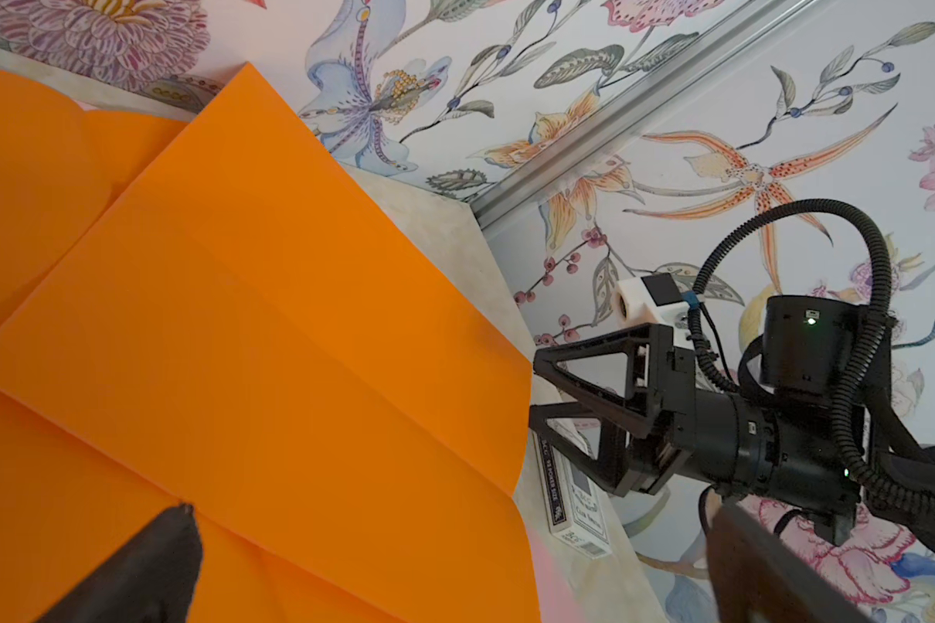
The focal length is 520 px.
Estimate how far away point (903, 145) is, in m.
0.491
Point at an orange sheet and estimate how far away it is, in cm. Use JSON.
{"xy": [170, 342], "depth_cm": 20.0}
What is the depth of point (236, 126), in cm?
27.0
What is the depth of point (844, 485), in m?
0.313
